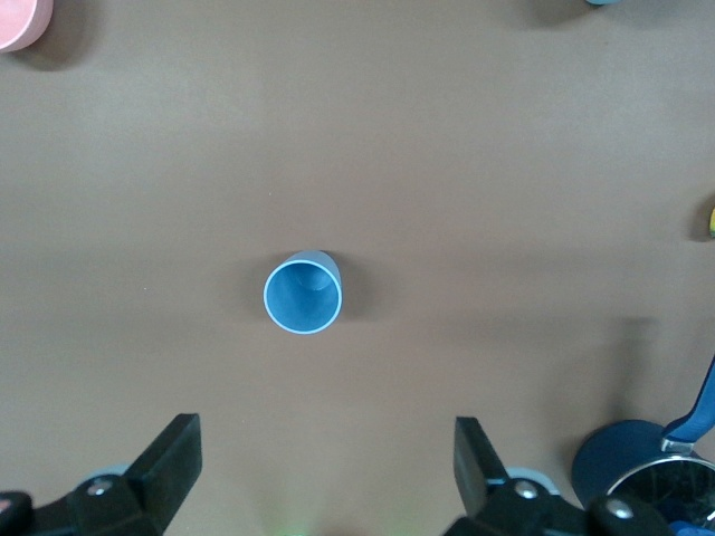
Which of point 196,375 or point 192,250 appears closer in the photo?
point 192,250

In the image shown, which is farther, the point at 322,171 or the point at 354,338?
the point at 354,338

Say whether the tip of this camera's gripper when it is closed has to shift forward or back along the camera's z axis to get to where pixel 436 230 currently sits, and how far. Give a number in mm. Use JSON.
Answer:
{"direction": "forward", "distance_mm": 357}

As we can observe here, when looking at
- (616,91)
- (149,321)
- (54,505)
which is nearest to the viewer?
(54,505)

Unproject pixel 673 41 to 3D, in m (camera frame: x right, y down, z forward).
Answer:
(0.338, -0.247, 0.464)

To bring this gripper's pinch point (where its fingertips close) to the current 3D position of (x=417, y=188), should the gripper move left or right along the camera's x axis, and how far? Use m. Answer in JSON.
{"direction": "right", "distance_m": 0.078}

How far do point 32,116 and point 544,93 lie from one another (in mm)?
583

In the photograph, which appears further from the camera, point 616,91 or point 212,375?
point 212,375

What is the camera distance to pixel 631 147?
492 millimetres

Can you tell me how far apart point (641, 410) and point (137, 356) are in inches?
26.79

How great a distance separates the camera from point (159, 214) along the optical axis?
52.1 centimetres

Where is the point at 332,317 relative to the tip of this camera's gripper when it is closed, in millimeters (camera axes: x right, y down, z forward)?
(-18, -10, 282)

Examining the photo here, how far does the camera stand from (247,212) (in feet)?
1.702

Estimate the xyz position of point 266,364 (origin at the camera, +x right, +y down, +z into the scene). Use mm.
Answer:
(-124, 125, 570)

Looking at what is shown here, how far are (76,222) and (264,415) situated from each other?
343 millimetres

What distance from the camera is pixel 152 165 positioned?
0.506 meters

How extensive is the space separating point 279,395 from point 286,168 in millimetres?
300

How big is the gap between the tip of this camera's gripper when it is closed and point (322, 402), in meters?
0.438

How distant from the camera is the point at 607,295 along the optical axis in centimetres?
53.8

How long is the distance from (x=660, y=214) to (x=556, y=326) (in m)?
0.180

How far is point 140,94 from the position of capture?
48.5cm

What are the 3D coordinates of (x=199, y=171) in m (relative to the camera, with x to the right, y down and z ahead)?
(-0.189, -0.116, 0.507)

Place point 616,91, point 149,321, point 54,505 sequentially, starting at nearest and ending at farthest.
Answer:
point 54,505 < point 616,91 < point 149,321

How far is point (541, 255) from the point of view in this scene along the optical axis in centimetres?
52.6

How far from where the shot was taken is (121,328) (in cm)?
56.0

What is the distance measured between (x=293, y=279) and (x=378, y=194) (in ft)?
0.472

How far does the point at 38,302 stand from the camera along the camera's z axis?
1.812 ft
